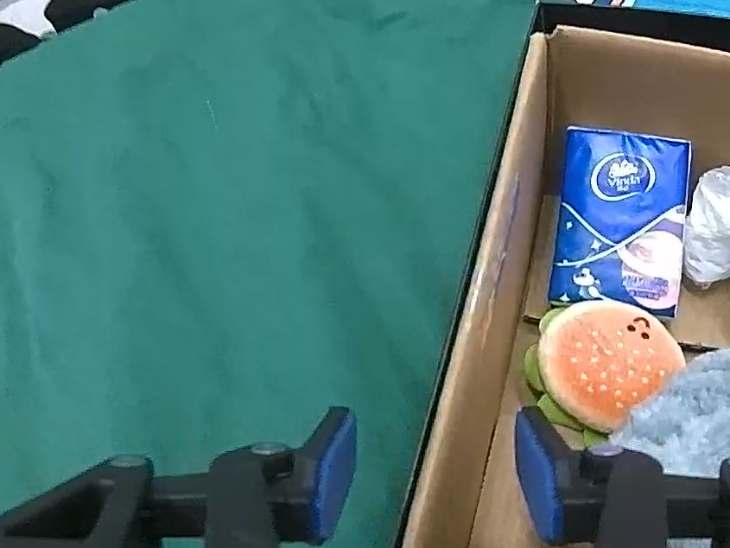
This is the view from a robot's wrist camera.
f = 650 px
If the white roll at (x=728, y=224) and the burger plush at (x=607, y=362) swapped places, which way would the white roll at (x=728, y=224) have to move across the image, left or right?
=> left
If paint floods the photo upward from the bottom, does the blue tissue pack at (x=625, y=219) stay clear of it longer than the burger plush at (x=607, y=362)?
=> yes
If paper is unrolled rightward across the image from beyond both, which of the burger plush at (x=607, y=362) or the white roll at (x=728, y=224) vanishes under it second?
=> the white roll
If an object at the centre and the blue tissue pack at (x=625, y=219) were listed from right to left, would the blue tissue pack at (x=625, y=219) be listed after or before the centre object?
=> before
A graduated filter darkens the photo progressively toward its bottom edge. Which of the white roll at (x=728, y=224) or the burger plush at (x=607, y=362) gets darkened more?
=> the burger plush
